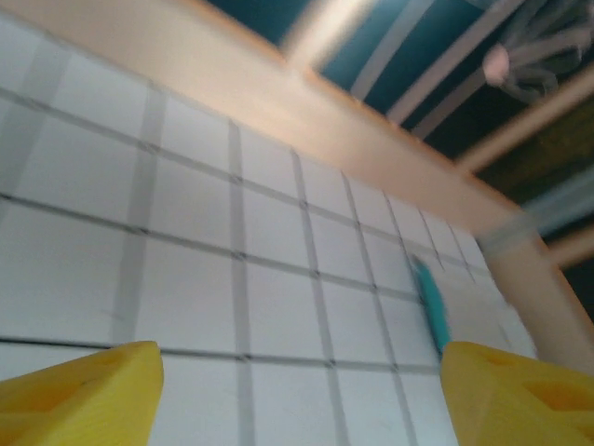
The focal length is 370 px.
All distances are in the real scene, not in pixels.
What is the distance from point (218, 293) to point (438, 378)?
1.027 feet

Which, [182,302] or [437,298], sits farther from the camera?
[437,298]

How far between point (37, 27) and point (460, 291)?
671 millimetres

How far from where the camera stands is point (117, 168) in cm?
33.0

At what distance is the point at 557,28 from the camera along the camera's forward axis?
1.399ft

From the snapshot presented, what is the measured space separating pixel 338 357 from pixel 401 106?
330 mm

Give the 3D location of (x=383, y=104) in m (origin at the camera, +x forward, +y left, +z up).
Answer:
(0.486, -0.114, 0.156)

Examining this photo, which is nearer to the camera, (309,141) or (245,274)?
(245,274)

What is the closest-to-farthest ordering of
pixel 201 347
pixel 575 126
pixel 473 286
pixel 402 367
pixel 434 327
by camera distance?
1. pixel 201 347
2. pixel 402 367
3. pixel 434 327
4. pixel 575 126
5. pixel 473 286

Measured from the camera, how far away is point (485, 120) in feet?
1.74

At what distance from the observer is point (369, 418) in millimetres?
359

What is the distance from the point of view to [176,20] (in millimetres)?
367

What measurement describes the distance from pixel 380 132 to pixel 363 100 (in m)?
0.07

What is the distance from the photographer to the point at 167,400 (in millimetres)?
255

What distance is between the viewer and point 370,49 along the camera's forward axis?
1.380ft

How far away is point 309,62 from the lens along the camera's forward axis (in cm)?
42.4

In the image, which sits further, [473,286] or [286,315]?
[473,286]

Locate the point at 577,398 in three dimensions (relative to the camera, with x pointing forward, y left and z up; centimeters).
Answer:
(6.8, -5.2, -3.2)

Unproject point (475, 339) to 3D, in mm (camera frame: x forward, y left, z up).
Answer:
(571, -278, -181)

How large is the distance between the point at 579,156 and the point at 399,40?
0.43 m

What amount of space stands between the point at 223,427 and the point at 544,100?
22.44 inches

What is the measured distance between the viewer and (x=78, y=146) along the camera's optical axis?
0.32m

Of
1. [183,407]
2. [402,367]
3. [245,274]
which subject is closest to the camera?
[183,407]
